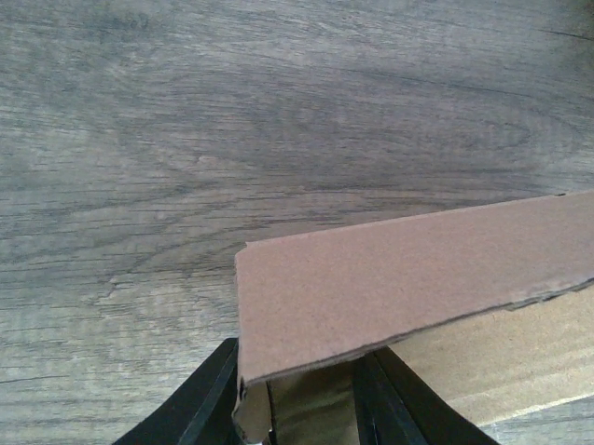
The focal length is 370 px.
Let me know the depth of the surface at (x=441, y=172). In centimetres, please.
Around 20.3 centimetres.
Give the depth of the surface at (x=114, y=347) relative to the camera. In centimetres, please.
Around 17.0 centimetres.
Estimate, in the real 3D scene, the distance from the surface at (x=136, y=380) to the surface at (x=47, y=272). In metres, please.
Around 0.066 metres.
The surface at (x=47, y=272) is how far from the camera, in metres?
Around 0.170 metres.
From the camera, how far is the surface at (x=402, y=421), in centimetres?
Around 5.6 centimetres.
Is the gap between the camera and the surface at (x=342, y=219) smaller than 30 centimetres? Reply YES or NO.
YES.
